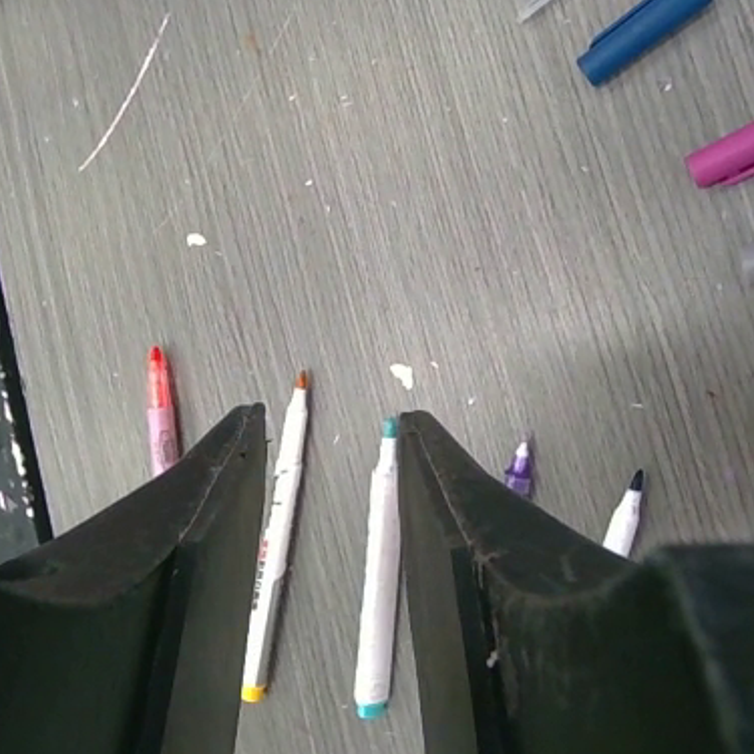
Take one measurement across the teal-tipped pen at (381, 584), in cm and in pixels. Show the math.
Physical size ≈ 11.4 cm
Endpoints: (370, 719), (395, 416)
Size in pixels = √((395 - 370)² + (719 - 416)²) = 304 px
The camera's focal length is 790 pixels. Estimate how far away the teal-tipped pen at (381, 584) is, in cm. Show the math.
Depth = focal length × physical size / size in pixels = 790 × 11.4 / 304 = 29.6 cm
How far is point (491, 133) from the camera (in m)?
0.276
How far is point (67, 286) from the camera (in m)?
0.363
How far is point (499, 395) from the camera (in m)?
0.277
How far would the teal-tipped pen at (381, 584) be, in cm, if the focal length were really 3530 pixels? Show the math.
Depth = focal length × physical size / size in pixels = 3530 × 11.4 / 304 = 132.4 cm
